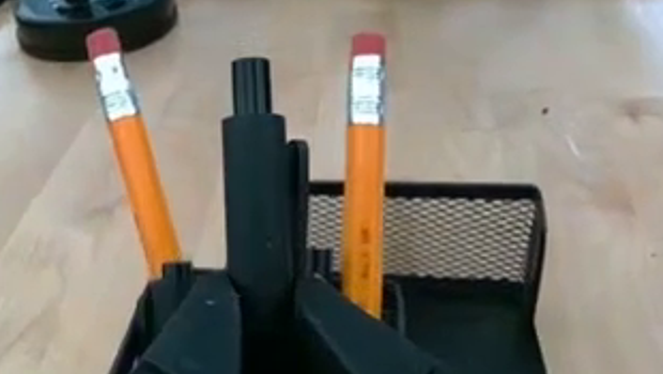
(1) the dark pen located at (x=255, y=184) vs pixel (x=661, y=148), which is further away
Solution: pixel (x=661, y=148)
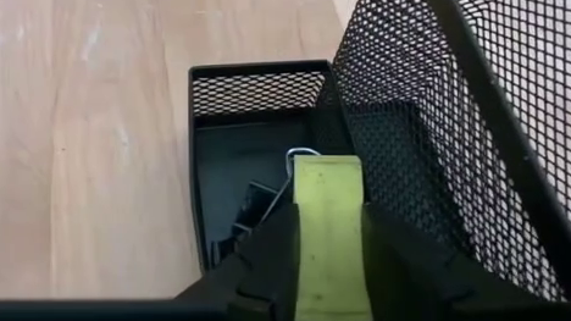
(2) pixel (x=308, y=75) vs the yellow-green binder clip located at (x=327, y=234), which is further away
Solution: pixel (x=308, y=75)
